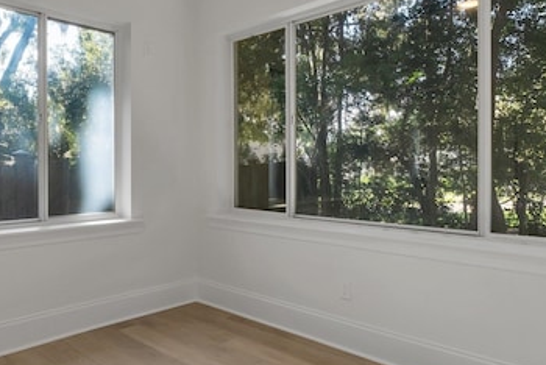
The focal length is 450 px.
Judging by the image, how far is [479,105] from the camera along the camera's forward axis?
2.69 metres

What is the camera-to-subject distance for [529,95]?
2.56 metres

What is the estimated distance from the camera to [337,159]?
10.7ft

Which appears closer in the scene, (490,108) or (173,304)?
(490,108)

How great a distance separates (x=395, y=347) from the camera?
289cm

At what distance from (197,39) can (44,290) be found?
242 cm

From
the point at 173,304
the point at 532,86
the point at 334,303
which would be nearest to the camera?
the point at 532,86

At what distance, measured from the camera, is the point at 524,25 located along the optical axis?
256 centimetres

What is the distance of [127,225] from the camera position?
338 cm

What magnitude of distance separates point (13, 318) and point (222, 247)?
5.50 ft

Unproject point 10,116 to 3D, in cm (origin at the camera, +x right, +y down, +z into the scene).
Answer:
(-177, -45, 278)

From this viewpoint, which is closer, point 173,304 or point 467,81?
point 467,81

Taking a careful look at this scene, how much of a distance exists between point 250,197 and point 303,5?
61.0 inches

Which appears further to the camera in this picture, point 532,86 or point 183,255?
point 183,255

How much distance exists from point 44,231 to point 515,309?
274 cm

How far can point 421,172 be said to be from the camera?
292cm

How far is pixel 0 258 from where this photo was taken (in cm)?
264

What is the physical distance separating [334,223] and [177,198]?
4.37 feet

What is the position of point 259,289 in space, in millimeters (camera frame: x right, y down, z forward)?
(-128, 820, 3557)

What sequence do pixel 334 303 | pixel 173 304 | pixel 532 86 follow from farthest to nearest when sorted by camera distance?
pixel 173 304 > pixel 334 303 > pixel 532 86

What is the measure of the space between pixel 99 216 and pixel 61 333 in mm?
889

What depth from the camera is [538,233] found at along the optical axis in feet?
8.47

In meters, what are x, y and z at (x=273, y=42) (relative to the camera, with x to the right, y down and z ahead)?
(-0.02, -1.11, 3.62)
